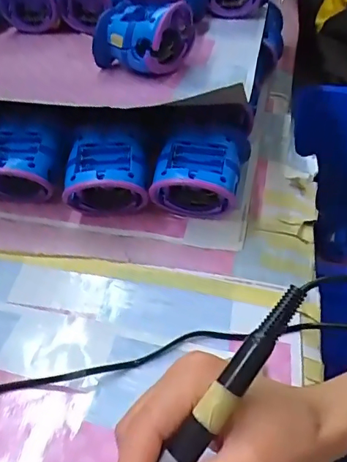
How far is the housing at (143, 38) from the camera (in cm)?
53.3
